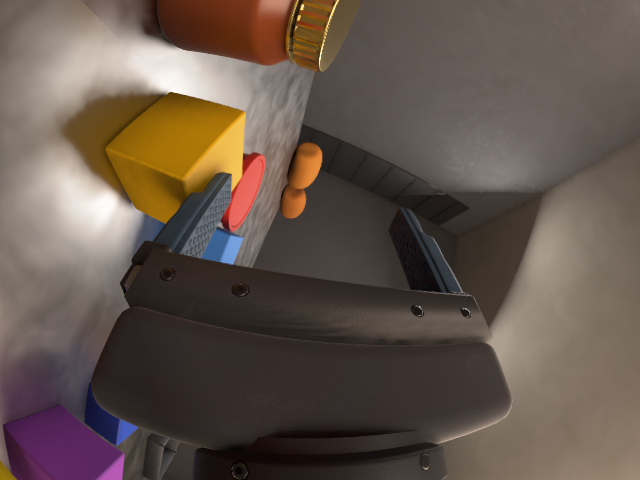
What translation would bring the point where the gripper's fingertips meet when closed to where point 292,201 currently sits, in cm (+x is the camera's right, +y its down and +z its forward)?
(-10.6, -12.9, 80.3)

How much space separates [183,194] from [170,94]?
84mm

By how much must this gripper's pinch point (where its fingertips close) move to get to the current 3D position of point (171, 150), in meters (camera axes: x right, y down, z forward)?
(-0.074, -0.023, -0.046)

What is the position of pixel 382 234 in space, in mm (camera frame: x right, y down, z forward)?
(705, -62, 2693)

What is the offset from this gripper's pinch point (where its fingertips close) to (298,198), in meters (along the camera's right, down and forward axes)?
(-0.082, -0.140, 0.797)

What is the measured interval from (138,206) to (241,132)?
9.2 cm

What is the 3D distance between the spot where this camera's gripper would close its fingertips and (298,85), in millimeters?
432

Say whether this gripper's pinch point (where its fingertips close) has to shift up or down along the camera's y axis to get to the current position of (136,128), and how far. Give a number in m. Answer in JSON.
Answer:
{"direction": "up", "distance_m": 0.042}

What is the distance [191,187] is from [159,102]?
0.076 meters

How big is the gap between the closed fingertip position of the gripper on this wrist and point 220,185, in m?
0.059

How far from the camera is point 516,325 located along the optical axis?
152.6cm

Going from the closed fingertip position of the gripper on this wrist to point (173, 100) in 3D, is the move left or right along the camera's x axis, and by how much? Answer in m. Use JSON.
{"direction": "left", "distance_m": 0.094}

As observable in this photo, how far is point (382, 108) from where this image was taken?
1706 mm

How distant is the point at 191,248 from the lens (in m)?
0.090

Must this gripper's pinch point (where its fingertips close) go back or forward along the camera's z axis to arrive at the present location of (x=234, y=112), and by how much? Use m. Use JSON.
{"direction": "back", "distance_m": 0.022}

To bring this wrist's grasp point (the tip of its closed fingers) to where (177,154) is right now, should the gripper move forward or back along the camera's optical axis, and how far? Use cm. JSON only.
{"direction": "back", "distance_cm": 4.6}

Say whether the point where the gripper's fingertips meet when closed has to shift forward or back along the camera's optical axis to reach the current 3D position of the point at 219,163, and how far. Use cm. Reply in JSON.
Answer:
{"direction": "back", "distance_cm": 1.9}

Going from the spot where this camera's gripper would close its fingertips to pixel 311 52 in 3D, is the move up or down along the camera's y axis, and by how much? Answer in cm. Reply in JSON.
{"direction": "up", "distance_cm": 6.8}

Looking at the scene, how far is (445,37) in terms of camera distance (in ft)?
3.209

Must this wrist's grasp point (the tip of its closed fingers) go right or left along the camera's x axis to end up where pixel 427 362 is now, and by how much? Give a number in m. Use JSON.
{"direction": "right", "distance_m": 0.030}
